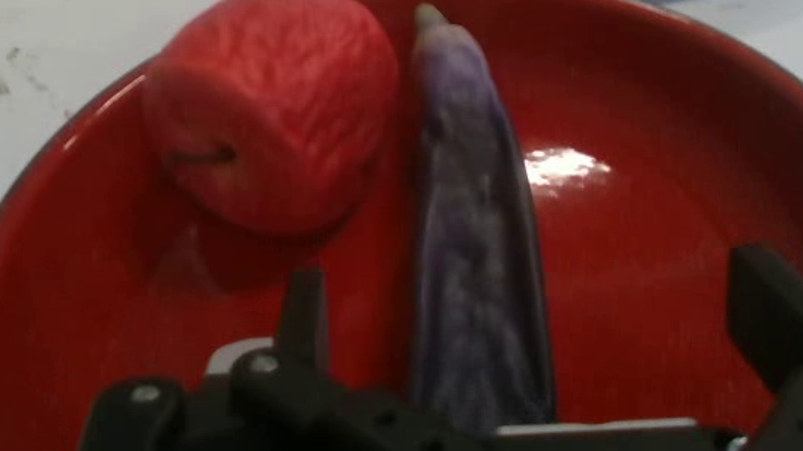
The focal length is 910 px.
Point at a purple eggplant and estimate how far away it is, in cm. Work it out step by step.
Position in the image: (474, 235)
Edges: (420, 219), (536, 219)
Size in the image = 536 - 420 = 116 px
True size ≈ 3.0 cm
Distance from the camera = focal length × true size / size in the image = 910 × 3.0 / 116 = 23.5 cm
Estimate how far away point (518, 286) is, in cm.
21.5
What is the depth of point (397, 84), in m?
0.281
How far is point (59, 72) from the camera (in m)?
0.362
